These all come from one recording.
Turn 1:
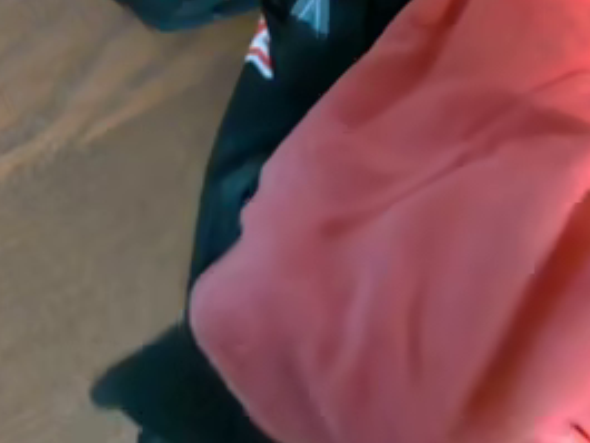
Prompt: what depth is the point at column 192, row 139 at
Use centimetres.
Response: 30.9 centimetres

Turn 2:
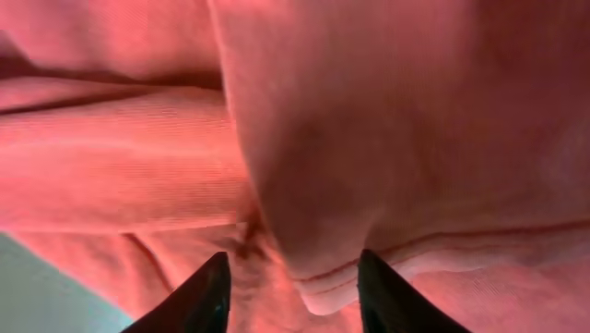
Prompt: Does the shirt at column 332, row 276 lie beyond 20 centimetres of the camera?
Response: no

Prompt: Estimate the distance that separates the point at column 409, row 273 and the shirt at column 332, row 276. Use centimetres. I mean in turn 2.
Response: 3.0 centimetres

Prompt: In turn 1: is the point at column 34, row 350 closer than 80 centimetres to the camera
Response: yes

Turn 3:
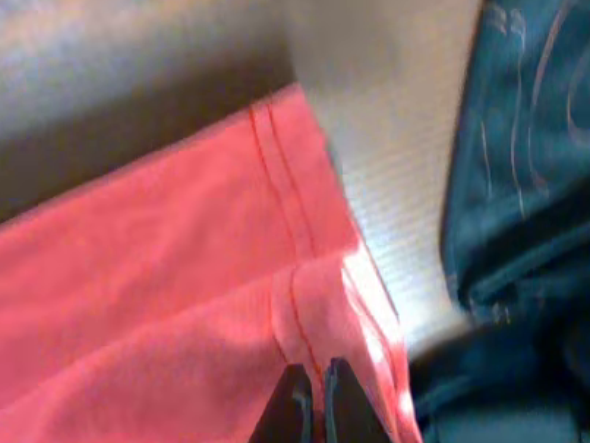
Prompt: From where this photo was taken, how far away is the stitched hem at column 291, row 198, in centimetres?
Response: 16.9 centimetres

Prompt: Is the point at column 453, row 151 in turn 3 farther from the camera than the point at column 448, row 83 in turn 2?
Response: yes

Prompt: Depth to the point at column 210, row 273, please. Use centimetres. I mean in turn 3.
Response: 17.3 centimetres

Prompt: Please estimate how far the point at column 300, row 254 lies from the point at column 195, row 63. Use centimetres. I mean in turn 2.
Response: 7.7 centimetres

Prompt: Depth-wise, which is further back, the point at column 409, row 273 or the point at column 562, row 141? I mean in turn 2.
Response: the point at column 409, row 273

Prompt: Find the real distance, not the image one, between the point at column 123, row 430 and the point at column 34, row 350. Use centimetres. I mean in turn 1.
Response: 5.0 centimetres

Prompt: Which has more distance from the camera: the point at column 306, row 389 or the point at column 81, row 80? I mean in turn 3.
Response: the point at column 81, row 80

